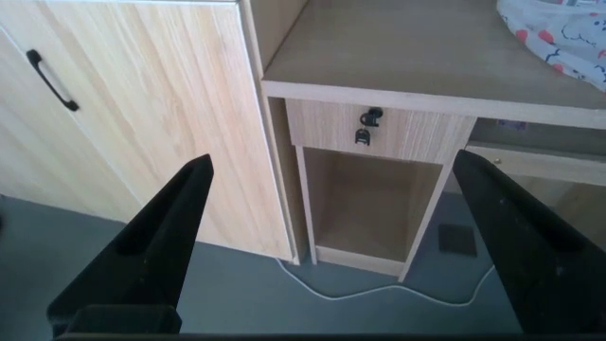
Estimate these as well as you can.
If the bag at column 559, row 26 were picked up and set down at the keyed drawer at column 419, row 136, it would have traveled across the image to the left.
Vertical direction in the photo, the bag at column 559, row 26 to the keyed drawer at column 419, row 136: down.
